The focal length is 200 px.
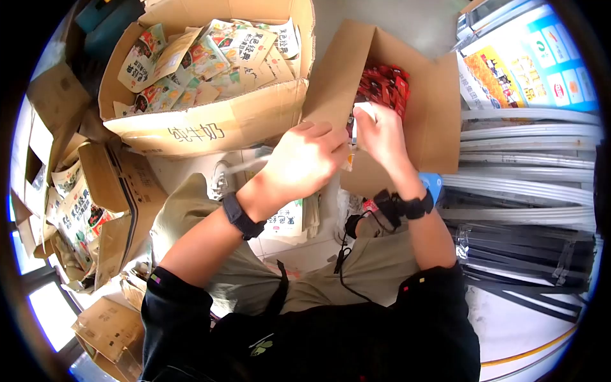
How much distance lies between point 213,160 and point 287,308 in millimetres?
642

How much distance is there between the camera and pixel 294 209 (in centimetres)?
73.0

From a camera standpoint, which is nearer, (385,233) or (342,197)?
(385,233)

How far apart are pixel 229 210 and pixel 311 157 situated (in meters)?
0.12

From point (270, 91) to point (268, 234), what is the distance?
0.56m

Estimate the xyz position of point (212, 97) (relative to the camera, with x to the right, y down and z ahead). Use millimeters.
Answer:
(-289, -288, 510)

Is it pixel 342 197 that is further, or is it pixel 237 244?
pixel 342 197

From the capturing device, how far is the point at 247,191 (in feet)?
0.77

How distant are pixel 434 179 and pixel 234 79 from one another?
89.5cm

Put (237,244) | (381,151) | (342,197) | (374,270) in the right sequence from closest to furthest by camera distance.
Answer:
(237,244) < (381,151) < (374,270) < (342,197)

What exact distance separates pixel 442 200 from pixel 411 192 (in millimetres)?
918

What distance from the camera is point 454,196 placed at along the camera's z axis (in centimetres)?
91.0

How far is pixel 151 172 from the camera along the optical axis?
25.45 inches

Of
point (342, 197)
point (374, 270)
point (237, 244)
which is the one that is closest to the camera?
point (237, 244)

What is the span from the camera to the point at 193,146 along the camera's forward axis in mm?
475

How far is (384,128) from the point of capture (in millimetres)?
263

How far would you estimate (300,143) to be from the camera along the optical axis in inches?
8.77

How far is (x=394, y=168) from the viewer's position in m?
0.27

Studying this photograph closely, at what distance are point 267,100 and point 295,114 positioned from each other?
125 millimetres

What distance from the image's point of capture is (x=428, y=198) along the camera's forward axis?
0.27m

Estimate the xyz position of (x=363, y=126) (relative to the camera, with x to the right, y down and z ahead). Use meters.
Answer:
(0.088, -0.098, 0.281)

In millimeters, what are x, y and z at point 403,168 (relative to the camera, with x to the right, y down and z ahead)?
(145, -33, 263)

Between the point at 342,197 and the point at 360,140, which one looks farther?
the point at 342,197
